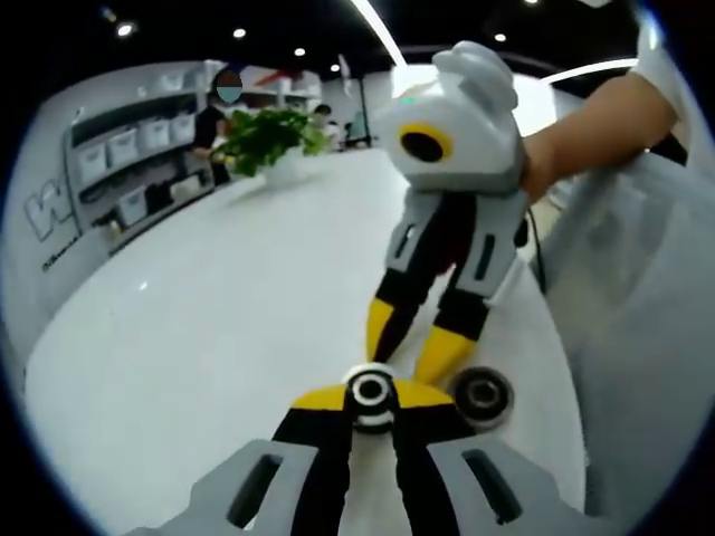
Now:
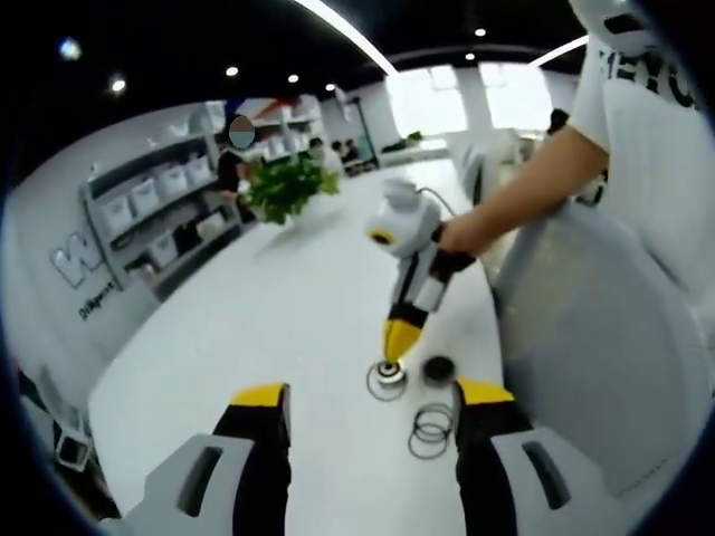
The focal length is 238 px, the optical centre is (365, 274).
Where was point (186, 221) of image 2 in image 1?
[161, 180]
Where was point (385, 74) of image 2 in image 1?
[394, 64]
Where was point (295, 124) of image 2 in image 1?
[292, 98]
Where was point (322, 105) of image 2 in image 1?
[323, 84]
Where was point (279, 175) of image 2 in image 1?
[258, 120]
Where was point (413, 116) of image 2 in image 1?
hidden
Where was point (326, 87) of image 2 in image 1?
[332, 67]
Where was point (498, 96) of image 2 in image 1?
hidden
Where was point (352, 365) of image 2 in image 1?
[297, 369]
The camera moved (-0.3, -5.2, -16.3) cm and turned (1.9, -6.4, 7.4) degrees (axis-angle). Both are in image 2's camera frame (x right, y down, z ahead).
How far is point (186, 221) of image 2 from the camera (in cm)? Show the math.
Same point in image 1: (161, 180)
Lens distortion: too large to triangulate
Estimated depth ≈ 210.6 cm
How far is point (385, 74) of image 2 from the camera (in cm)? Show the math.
Same point in image 1: (394, 64)
Lens distortion: too large to triangulate
Estimated depth ≈ 368.8 cm
